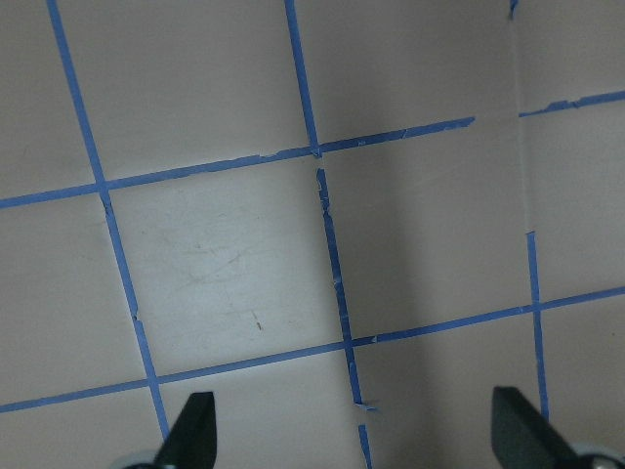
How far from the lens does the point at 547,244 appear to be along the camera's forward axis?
1.817 ft

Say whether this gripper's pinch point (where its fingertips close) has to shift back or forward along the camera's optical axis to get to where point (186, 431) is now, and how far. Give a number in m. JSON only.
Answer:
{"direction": "back", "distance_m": 0.041}

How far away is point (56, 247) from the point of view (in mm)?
509

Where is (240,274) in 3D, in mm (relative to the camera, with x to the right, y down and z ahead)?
(-87, 44, 531)

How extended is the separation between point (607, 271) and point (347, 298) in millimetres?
331

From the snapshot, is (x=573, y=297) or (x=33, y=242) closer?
(x=33, y=242)

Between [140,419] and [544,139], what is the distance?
0.590 metres

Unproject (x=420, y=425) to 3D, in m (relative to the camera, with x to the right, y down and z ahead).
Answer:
(0.136, 0.245, 0.587)

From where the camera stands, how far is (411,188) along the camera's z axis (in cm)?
52.7

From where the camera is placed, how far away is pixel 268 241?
1.726 ft

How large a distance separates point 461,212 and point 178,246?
0.333 meters

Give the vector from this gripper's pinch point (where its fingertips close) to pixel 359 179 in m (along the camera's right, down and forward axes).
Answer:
(0.039, -0.123, 0.360)

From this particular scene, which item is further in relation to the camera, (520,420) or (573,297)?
(573,297)

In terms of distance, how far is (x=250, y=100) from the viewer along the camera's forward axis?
0.495 m

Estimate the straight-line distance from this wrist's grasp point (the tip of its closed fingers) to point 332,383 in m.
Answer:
0.425

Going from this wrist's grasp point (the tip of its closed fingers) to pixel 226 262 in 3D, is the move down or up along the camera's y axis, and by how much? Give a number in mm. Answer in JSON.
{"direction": "up", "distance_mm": 27}

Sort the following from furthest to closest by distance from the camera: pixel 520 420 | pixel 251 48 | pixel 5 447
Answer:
pixel 5 447
pixel 251 48
pixel 520 420

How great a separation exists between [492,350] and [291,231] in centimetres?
29.8

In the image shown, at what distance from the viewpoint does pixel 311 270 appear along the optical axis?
0.537 metres

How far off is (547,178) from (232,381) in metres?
0.451

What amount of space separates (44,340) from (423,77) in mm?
529

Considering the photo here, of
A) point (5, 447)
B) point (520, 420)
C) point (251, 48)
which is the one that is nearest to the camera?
point (520, 420)

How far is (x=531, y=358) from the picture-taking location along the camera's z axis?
1.907ft

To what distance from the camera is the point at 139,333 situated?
53.5 cm

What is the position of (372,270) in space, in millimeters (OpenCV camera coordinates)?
(69, 40, 542)

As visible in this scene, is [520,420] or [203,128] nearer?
[520,420]

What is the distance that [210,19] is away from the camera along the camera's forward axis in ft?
1.562
